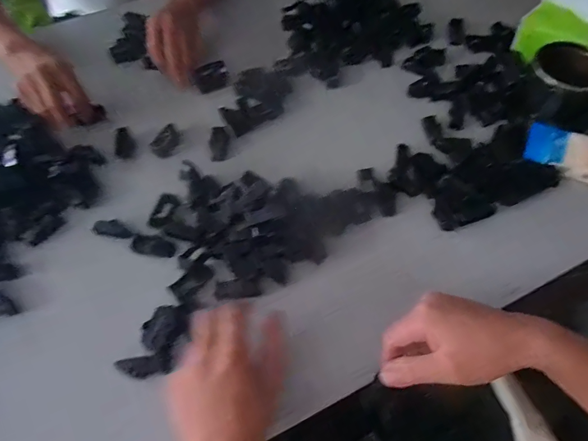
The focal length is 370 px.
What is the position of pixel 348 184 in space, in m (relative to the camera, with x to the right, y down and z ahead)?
(0.070, -0.046, 0.470)

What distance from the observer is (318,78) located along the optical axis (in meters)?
0.584

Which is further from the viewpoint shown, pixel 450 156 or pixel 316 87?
pixel 316 87

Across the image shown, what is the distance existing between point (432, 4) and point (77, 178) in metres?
0.728

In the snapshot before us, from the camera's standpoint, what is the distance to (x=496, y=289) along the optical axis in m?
0.393

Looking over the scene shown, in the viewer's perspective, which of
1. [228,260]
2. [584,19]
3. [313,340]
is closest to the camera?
[313,340]

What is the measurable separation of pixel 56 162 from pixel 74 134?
48 mm

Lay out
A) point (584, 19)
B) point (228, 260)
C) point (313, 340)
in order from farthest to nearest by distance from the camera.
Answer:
point (584, 19) → point (228, 260) → point (313, 340)

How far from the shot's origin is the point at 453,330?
308 millimetres

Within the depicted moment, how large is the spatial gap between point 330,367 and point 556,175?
360 millimetres

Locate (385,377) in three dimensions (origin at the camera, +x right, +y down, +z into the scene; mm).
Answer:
(81, 139, 323)

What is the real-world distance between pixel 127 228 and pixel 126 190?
60mm

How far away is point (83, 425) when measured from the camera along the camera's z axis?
56.6 centimetres

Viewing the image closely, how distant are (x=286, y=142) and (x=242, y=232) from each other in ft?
0.592

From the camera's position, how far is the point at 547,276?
0.388 meters

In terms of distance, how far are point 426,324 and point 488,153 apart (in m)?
0.271

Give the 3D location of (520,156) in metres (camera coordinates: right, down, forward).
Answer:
(0.292, -0.082, 0.456)

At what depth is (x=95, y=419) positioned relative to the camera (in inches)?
22.80

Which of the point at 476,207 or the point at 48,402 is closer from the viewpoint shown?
the point at 476,207

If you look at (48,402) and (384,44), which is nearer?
(48,402)

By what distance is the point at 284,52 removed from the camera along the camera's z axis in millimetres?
606

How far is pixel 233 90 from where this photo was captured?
0.582 m

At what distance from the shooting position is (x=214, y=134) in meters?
0.528
